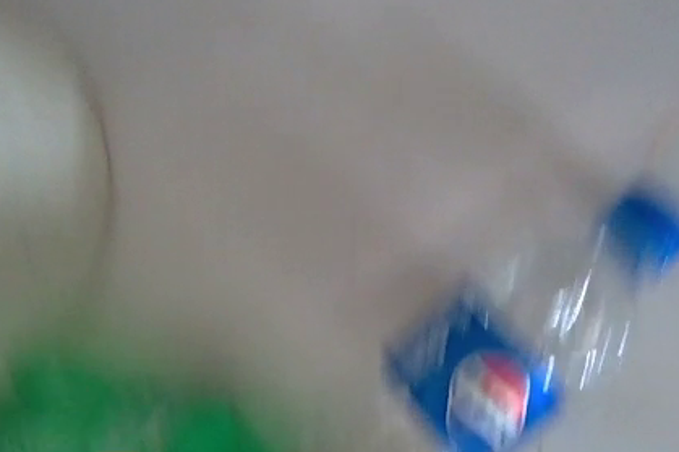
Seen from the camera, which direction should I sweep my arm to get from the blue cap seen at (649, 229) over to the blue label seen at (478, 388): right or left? left
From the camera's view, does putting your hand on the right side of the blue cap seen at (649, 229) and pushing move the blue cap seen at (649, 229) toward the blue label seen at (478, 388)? yes
